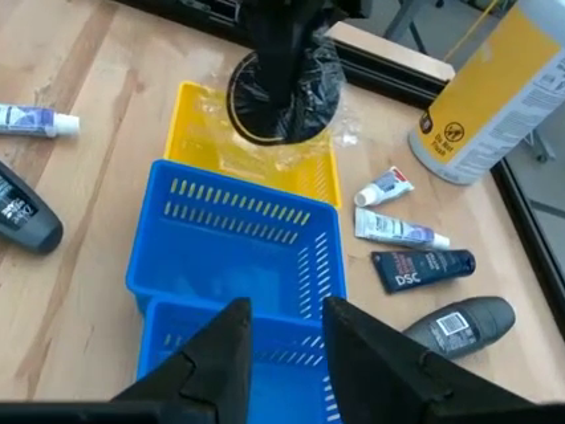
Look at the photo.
Input: If the white toothpaste-type tube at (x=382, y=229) were pushed a little toward the right edge of the frame, would it get farther from the centre?
Output: yes
Input: Turning the image 90 degrees clockwise, in which half would the white toothpaste-type tube land, top or bottom?
Output: bottom
